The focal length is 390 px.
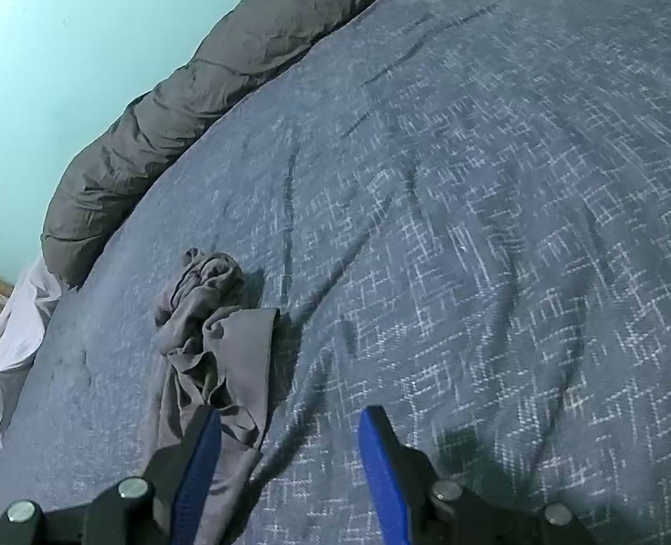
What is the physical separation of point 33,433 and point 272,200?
2.160 feet

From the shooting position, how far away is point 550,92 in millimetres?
205

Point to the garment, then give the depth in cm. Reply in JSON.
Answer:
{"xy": [214, 339], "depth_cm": 23.8}

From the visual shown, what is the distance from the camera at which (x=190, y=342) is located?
243 millimetres

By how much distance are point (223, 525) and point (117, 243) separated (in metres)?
0.812

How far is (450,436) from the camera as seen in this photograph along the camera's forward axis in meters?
0.141

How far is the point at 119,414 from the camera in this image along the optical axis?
32.9 centimetres

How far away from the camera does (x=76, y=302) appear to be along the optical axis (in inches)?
33.45

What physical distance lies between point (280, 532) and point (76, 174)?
1047 mm

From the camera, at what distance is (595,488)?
9.3 cm

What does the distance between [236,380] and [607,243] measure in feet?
0.703

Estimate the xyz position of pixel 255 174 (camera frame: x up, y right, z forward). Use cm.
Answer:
(11.9, -9.3, 44.8)

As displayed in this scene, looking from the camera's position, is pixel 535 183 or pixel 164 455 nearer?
pixel 164 455

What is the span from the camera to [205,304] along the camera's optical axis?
0.834 feet

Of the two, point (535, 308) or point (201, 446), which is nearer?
point (201, 446)

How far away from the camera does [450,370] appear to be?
157 mm

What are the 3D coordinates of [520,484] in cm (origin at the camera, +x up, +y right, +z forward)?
(-7.2, 6.9, 11.2)

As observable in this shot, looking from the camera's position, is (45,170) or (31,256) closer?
(45,170)
